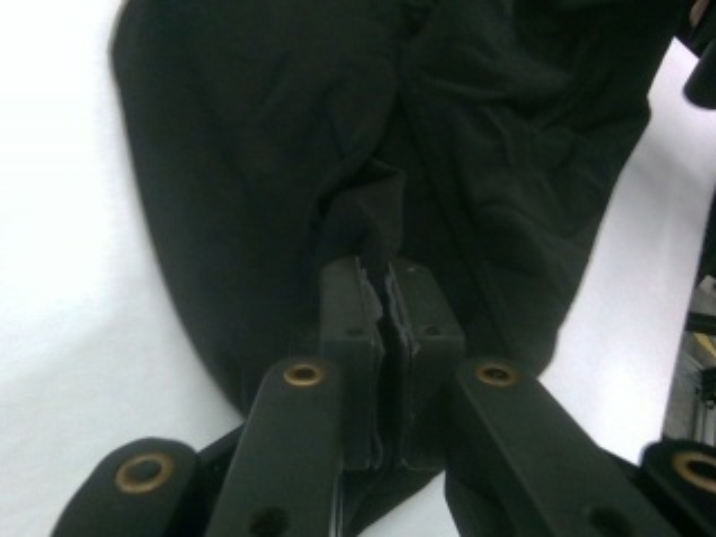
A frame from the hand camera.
**Question:** What is the Euclidean distance between the point at column 124, row 245 and the point at column 618, row 321?
[A] 19.9 cm
[B] 9.2 cm
[C] 43.2 cm
[D] 4.2 cm
**Answer:** A

**Question:** What is the Euclidean distance between the point at column 435, row 506 and the point at column 271, row 130?
[A] 23.7 cm
[B] 44.9 cm
[C] 85.2 cm
[D] 12.5 cm
**Answer:** D

**Question:** What is the Euclidean distance between the point at column 25, row 408 and the point at column 542, row 332?
[A] 35.8 cm
[B] 16.5 cm
**Answer:** B

**Question:** Of the two, the point at column 124, row 245 and the point at column 618, row 321, which is closest to the camera?
[A] the point at column 618, row 321
[B] the point at column 124, row 245
**Answer:** B

